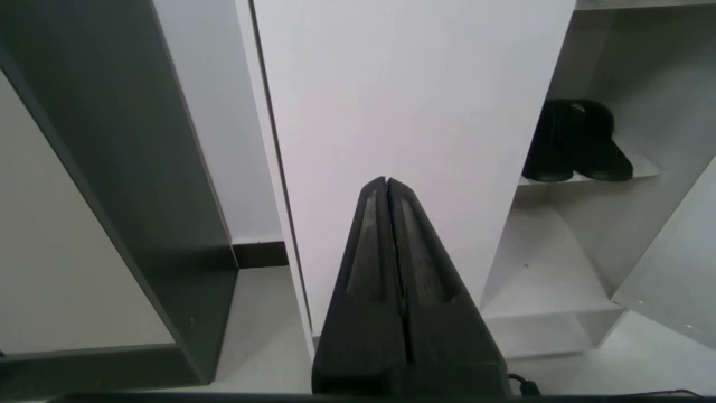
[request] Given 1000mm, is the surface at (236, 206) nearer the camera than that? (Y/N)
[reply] Y
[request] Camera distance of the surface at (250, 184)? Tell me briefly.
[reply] Approximately 647mm.
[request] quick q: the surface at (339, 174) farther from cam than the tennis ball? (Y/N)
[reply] I'd need a view that shows the tennis ball, and this one doesn't.
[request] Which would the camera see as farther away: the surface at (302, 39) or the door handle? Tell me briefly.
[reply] I can't spot any door handle.
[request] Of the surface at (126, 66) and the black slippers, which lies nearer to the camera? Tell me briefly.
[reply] I'd say the surface at (126, 66).
